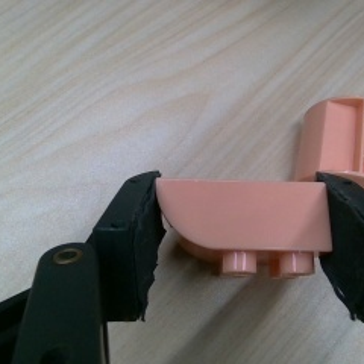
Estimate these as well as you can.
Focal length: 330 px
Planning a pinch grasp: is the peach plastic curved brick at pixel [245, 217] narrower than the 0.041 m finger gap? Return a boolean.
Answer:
True
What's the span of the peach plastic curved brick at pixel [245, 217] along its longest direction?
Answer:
0.038 m
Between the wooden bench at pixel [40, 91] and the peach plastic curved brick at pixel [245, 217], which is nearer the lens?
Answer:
The peach plastic curved brick
